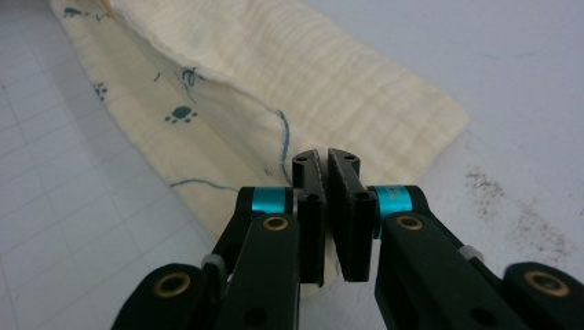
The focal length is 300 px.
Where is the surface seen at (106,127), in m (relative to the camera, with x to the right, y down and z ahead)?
(-0.104, -0.021, 0.168)

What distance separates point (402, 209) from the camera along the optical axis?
7.8 centimetres

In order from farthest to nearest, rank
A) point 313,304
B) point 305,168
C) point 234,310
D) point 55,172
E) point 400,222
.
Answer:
1. point 55,172
2. point 313,304
3. point 305,168
4. point 400,222
5. point 234,310

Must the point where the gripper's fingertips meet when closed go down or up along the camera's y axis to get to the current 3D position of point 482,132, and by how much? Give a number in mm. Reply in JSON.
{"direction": "up", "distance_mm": 24}

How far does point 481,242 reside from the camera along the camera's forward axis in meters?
0.126

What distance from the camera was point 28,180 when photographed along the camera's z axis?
0.150 m

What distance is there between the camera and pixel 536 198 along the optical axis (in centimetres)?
13.7

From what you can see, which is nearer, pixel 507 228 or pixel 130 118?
pixel 507 228

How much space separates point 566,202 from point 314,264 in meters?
0.133

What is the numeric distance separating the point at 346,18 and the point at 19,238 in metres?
0.233

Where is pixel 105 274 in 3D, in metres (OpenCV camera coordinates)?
(-0.077, 0.046, 0.123)

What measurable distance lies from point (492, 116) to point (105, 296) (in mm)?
208

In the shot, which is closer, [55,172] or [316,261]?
[316,261]

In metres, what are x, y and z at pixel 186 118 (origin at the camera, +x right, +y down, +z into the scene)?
(-0.058, -0.025, 0.166)

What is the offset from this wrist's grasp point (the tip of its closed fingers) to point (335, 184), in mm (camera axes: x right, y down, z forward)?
(4, 0, -21)

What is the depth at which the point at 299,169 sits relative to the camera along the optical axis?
0.094m

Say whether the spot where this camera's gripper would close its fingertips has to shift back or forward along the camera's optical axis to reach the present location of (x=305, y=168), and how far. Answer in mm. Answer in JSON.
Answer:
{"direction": "back", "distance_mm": 21}

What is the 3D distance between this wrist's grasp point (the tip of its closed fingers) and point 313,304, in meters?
0.048

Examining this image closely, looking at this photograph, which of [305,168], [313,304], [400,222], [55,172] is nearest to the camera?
[400,222]

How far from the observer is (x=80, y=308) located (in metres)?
0.116

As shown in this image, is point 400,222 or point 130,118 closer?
point 400,222

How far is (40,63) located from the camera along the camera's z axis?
20.1cm

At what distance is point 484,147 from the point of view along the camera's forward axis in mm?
154

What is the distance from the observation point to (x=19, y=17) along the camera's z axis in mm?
234

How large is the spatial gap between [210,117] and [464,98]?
0.477 feet

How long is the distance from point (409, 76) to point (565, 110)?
0.086 m

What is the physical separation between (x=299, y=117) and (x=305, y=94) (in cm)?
1.8
